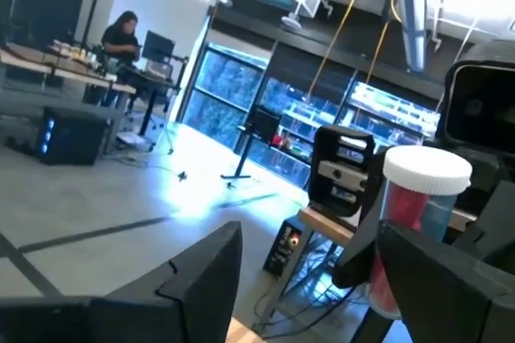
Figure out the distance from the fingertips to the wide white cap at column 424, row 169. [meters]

0.042 m

